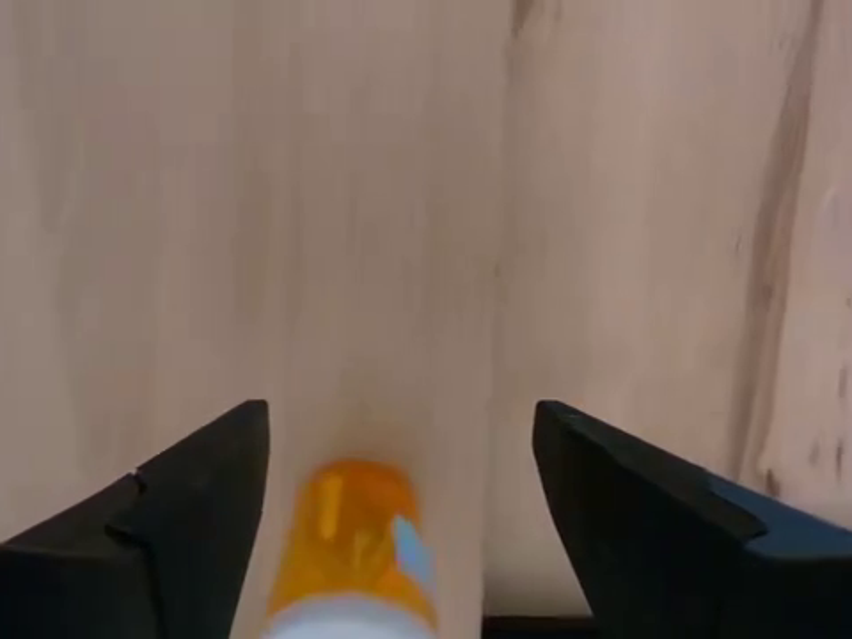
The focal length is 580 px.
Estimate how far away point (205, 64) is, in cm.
14.2
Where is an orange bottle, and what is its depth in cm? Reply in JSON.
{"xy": [357, 560], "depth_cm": 12.8}
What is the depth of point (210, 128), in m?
0.147
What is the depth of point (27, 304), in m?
0.163
